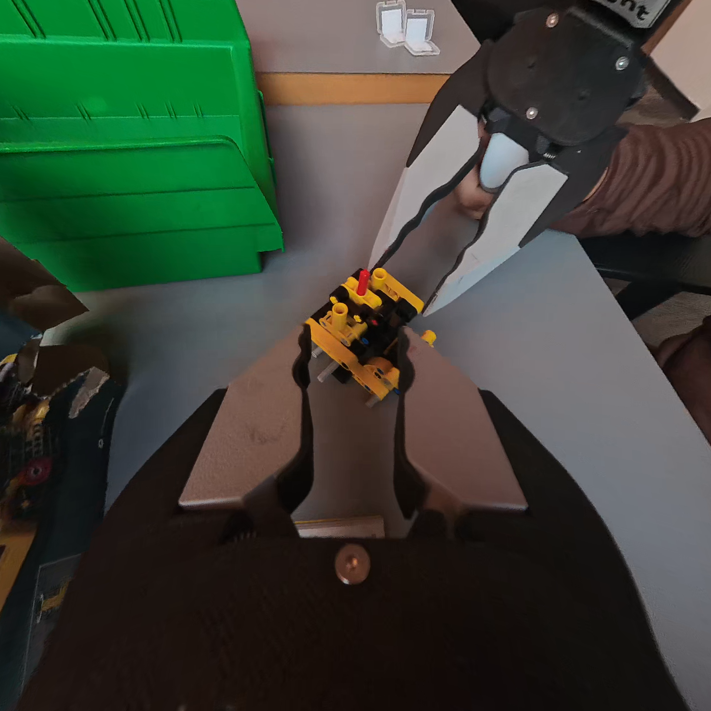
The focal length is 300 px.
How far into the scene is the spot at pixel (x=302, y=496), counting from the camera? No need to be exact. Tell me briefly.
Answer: Looks like 8 centimeters.
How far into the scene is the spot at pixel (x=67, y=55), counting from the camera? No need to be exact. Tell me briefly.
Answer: Looks like 23 centimeters.
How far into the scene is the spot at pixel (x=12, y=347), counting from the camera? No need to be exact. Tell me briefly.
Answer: Looks like 10 centimeters.
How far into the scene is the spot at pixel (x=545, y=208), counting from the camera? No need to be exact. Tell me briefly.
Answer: Looks like 16 centimeters.
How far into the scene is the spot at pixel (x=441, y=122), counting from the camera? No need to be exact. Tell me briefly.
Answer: Looks like 17 centimeters.
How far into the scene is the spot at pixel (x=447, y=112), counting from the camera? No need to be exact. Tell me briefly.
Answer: Looks like 17 centimeters.
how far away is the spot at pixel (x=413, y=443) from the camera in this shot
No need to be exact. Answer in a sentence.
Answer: It's roughly 8 centimeters from the lens.
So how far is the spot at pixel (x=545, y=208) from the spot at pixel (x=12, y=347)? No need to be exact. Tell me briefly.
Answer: Somewhere around 24 centimeters.
